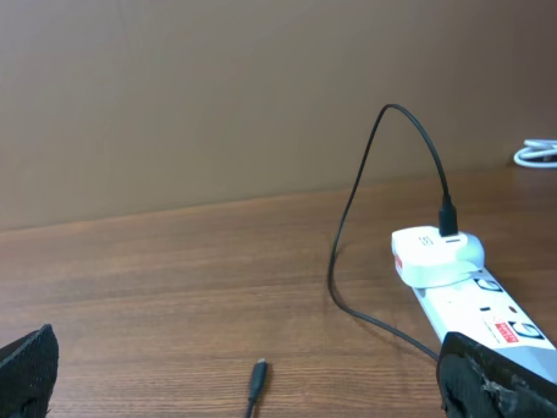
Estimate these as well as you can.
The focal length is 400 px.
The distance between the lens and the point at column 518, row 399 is 7.2 cm.
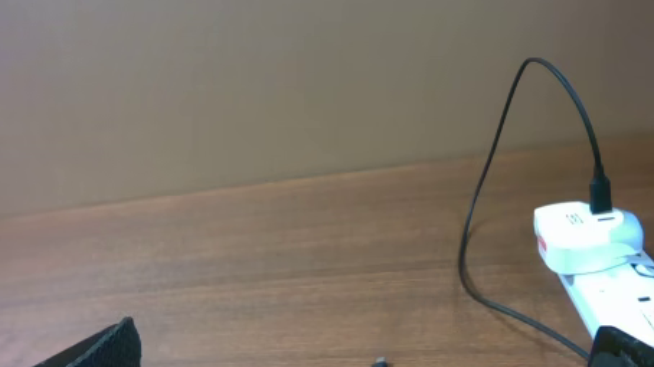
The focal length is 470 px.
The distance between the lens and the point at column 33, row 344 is 45.1 cm.
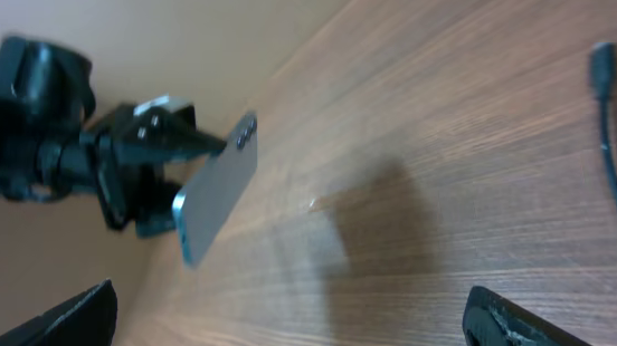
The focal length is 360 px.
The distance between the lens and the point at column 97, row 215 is 86.3 cm.
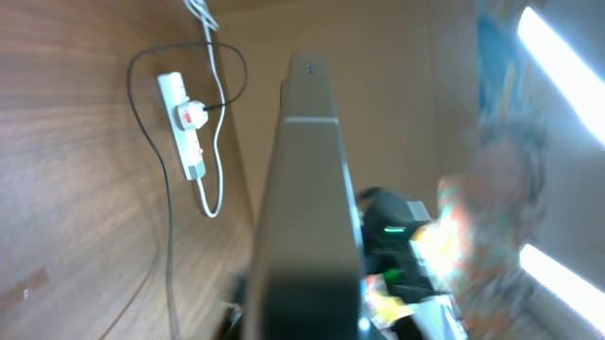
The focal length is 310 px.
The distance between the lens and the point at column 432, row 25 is 89.6 cm.
